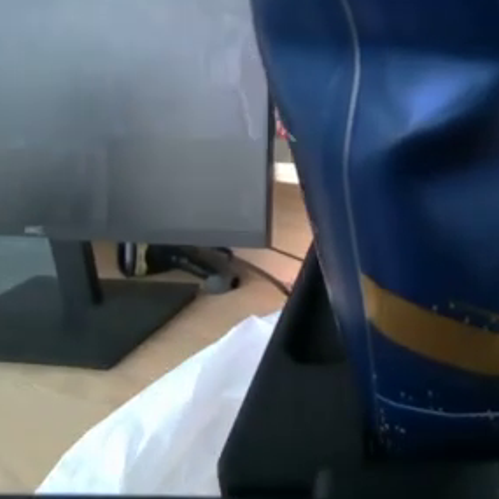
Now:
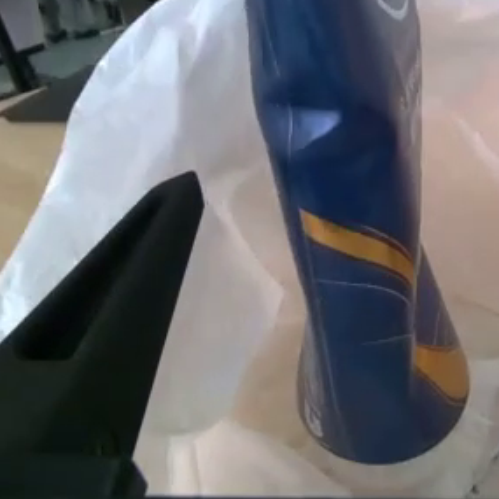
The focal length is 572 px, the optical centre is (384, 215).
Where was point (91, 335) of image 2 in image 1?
on the gripper
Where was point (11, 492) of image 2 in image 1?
on the gripper
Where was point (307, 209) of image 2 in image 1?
on the gripper
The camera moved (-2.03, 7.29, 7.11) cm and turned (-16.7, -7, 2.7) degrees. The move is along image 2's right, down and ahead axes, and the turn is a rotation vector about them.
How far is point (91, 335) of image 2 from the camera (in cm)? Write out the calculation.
Match in image 1: it moves with the camera, so can't triangulate
Depth by eye ≈ 7.8 cm
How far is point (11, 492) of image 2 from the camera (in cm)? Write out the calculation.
Match in image 1: it moves with the camera, so can't triangulate
Depth by eye ≈ 5.8 cm
